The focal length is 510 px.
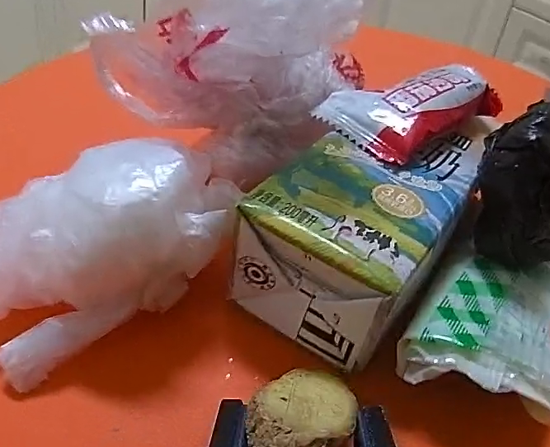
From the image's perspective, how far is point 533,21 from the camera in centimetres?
125.4

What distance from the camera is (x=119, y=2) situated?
163.2 cm

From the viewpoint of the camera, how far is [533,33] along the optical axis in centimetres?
127.3

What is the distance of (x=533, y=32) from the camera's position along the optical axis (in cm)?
127.3

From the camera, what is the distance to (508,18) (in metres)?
1.29
